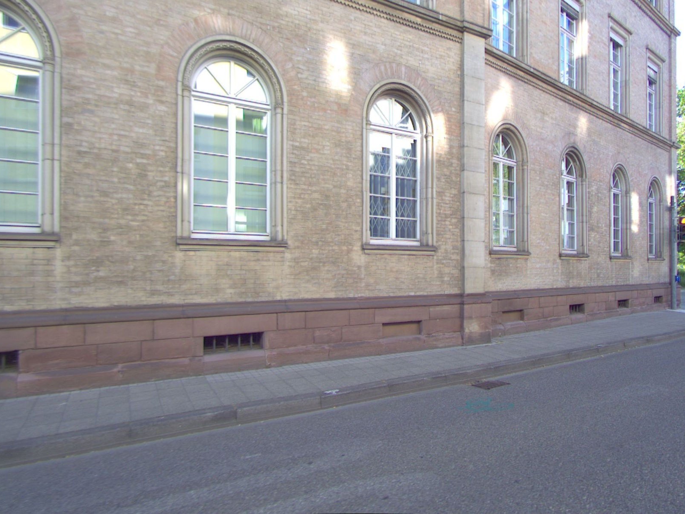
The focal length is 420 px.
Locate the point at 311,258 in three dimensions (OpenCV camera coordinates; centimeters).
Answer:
(-48, 3, 673)

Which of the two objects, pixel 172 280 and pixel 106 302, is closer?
pixel 106 302

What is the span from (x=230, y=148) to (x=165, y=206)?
1.31m

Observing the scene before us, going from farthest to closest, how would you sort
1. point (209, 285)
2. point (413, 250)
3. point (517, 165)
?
point (517, 165), point (413, 250), point (209, 285)

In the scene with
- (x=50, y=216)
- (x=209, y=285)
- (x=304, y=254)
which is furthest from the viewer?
(x=304, y=254)

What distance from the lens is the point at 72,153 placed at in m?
5.37

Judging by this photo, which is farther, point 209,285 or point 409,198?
point 409,198

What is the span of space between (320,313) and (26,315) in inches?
146

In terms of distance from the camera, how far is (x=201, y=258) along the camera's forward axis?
602 cm

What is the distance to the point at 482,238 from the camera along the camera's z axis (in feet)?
29.1

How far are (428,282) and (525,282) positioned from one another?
3419mm

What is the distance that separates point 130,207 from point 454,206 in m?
5.49

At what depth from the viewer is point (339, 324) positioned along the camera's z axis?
6.88m

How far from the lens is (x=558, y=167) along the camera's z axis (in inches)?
443

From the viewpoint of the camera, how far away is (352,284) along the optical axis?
7.07m

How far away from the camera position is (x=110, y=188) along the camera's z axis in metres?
5.55

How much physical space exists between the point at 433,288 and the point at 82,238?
553 centimetres

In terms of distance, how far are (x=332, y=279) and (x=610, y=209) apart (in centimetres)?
1135

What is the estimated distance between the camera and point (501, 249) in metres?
9.19

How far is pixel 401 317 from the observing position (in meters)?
7.38

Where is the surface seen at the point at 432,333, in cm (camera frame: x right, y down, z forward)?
(167, 135, 769)

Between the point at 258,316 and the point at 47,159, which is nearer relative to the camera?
the point at 47,159

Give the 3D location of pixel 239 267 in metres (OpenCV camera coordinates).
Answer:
(-1.50, 0.15, 6.28)
